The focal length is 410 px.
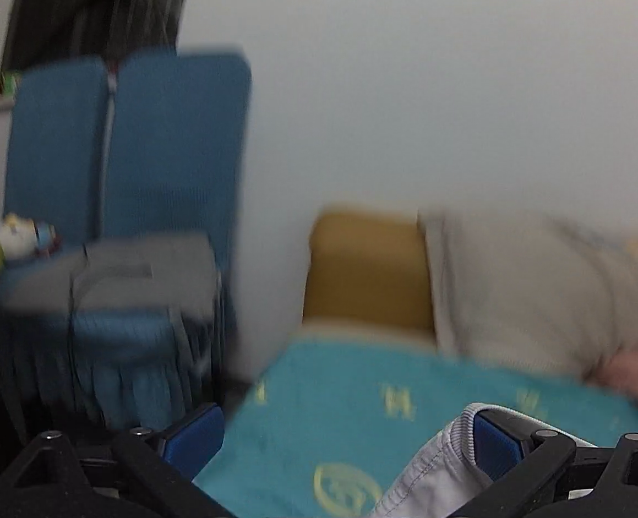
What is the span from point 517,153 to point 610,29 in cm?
42.7

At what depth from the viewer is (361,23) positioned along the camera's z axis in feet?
2.61

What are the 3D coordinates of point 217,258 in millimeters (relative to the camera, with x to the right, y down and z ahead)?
(-240, -4, 955)

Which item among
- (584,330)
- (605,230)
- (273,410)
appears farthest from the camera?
(605,230)

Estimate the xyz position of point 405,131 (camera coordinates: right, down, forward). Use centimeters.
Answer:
(18.0, -27.4, 83.2)

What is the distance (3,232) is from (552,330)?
1.16 meters

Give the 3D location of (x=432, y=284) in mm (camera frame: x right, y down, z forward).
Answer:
(201, 43, 712)

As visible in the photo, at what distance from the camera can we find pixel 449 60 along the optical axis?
0.78 meters

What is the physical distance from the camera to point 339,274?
76.8 cm

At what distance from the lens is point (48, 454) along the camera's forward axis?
0.242ft

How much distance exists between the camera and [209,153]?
89.5 centimetres

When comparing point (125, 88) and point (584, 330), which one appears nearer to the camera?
point (584, 330)

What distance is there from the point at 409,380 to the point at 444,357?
0.289 feet

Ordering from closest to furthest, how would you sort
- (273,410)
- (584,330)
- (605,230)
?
1. (273,410)
2. (584,330)
3. (605,230)

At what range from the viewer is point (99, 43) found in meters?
1.00

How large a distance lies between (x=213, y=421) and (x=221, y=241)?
0.86 m

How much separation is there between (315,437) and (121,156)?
80.9 cm

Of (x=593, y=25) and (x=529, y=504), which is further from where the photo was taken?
(x=593, y=25)

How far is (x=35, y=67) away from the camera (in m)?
1.04

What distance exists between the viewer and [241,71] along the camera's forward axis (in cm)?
85.8

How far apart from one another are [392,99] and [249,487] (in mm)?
767

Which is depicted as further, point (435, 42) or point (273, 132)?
point (273, 132)

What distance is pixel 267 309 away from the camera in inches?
38.88
